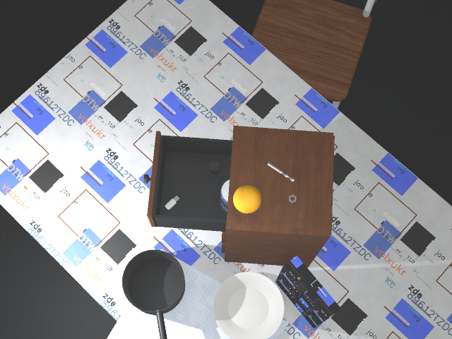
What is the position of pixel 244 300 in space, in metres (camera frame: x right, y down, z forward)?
(0.060, 0.435, 2.389)

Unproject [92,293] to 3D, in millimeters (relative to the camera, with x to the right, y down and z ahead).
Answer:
(-445, 413, 2397)

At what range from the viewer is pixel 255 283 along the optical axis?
240.0 centimetres

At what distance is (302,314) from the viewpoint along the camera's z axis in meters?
2.375

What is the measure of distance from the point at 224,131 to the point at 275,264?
1.675 feet

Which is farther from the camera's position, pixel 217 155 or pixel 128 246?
pixel 128 246

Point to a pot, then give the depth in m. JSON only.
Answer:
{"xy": [154, 284], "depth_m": 2.402}

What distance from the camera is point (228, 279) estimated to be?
239.0 cm

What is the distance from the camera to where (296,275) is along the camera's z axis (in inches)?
83.06

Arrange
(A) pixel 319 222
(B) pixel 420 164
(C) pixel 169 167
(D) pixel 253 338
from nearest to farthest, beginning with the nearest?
(A) pixel 319 222
(C) pixel 169 167
(D) pixel 253 338
(B) pixel 420 164

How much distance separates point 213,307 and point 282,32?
117.6cm

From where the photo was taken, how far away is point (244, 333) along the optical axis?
7.714ft

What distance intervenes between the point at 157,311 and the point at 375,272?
74.4cm

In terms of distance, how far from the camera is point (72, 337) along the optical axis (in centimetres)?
300.2

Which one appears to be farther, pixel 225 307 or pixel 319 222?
pixel 225 307

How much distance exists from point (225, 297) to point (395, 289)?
57.0 centimetres

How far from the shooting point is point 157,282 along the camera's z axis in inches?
94.63

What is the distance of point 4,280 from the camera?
3069 millimetres
